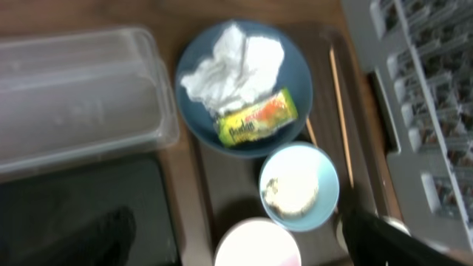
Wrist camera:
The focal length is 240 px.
Along the approach axis, how far is the yellow-green wrapper at pixel <252, 124> ahead of the jaws? Answer in cm.
27.1
Along the approach axis, how far is the white napkin at pixel <232, 80> ahead of the jaws? Answer in cm.
30.2
Along the approach axis, how far is the light blue bowl at pixel <298, 159> ahead of the jaws? Answer in cm.
24.8
Along the approach axis, how far is the dark blue dish at pixel <294, 78> ahead of the jaws? Answer in cm.
30.9
Which way should I jog the tool to line it up with the yellow-green wrapper at pixel <252, 124>, left or right?
right
